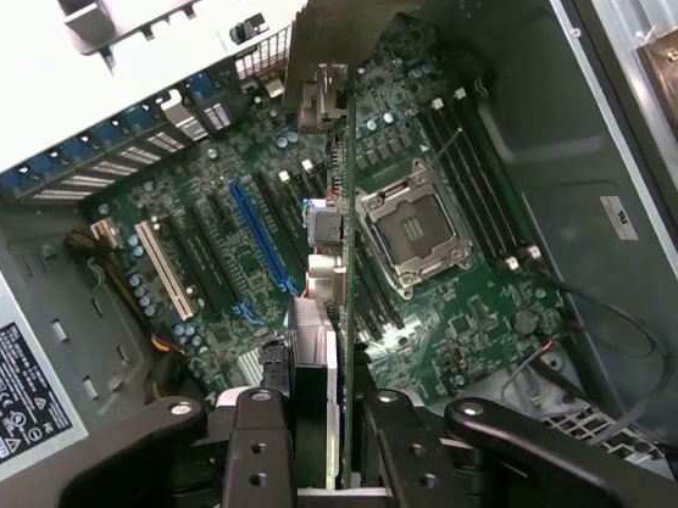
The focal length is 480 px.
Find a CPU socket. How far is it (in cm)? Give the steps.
Location: (416, 239)
Edges: (389, 185), (436, 273)
Size in the image = sqrt((436 - 389)^2 + (273 - 185)^2) = 100 px
Physical size ≈ 8.3 cm
Distance from the camera = focal length * physical size / size in the image = 480 * 8.3 / 100 = 39.8 cm
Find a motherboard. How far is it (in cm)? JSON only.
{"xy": [210, 222], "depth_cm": 39.3}
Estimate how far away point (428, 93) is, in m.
0.393
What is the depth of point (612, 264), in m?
0.321
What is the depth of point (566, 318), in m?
0.403
